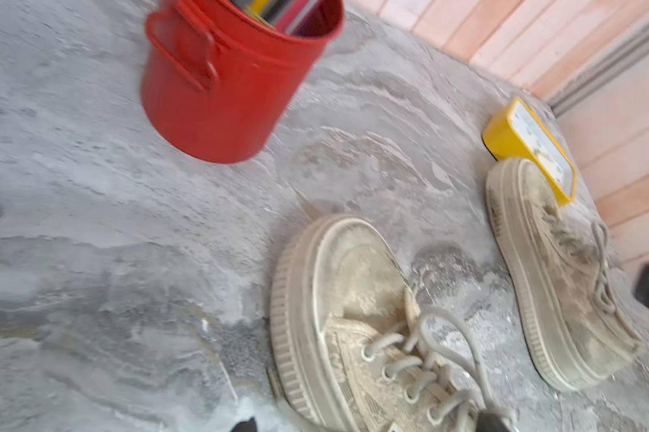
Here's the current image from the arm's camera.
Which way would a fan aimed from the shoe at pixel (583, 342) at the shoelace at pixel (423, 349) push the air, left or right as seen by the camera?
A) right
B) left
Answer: B
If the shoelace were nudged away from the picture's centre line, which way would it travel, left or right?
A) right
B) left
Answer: A
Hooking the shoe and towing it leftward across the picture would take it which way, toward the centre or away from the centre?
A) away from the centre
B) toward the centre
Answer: B
